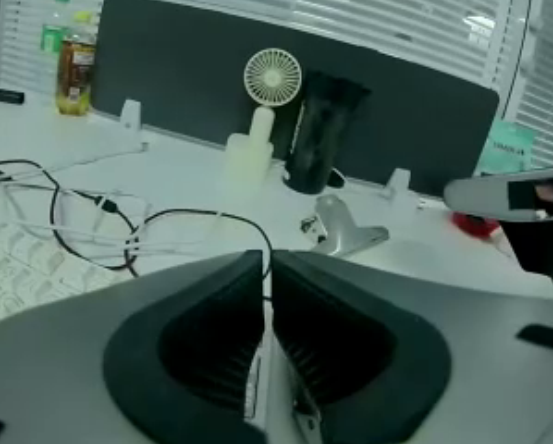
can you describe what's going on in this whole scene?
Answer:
it's a view over a white desk with a dark divider panel at the back and window blinds behind it. a small handheld fan, a tall black item, a bottle of brown drink, a silver clip and some tangled cables are on the desk, with part of a keyboard at the left. the dark jaws of a gripper fill the bottom of the view.
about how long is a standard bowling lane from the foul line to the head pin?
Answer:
60 feet, about 18.3 metres
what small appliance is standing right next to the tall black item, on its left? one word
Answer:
fan
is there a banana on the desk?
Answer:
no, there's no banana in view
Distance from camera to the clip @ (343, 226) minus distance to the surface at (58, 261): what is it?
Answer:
about 17.4 cm
